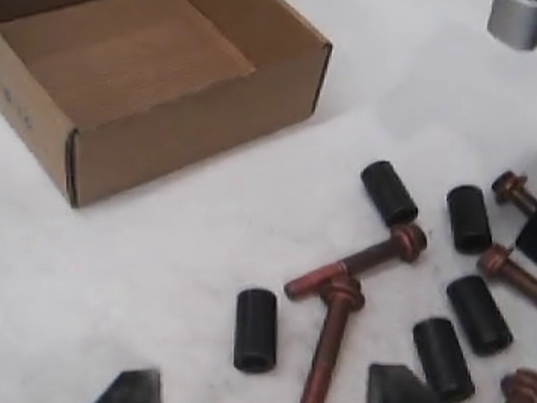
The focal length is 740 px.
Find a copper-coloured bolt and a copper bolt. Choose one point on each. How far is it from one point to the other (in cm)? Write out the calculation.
Copper-coloured bolt: at (403, 245), depth ≈ 34.8 cm
Copper bolt: at (343, 298), depth ≈ 32.1 cm
Offset in the image plane ≈ 3.8 cm
Depth offset = 34.8 − 32.1 = 2.7 cm
Total distance = √(offset in the image plane² + depth offset²) = √(3.8² + 2.7²) = 4.7 cm
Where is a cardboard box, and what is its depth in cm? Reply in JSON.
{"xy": [136, 53], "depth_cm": 41.7}
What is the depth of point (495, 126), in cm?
43.3
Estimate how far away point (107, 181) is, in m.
0.343
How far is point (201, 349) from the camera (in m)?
0.306
